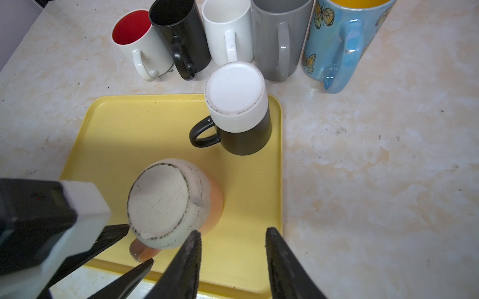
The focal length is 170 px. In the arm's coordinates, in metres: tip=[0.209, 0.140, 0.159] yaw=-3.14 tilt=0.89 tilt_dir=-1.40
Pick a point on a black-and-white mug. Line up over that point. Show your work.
Black-and-white mug: at (241, 111)
Spot straight below the gripper: (252, 226)
Gap right in the picture ≈ 0.003 m
Gap up in the picture ≈ 0.104 m
Picture right, in the arm's axes = (cos(yaw), sin(yaw)) = (cos(-3.14), sin(-3.14)) = (-1.000, -0.002)
Picture up, in the arm's axes = (-sin(yaw), cos(yaw)) = (0.002, -1.000)
Move = gap right * picture right + gap up * picture up = 0.003 * (-1.000, -0.002) + 0.104 * (0.002, -1.000) = (-0.003, -0.104) m
Target = tip + move = (0.209, 0.140) + (-0.003, -0.104) = (0.206, 0.036) m
Distance to move = sqrt((-0.003)^2 + (-0.104)^2) = 0.104 m
Lined up before the move (within 0.02 m)? 0.104 >= 0.02, so no
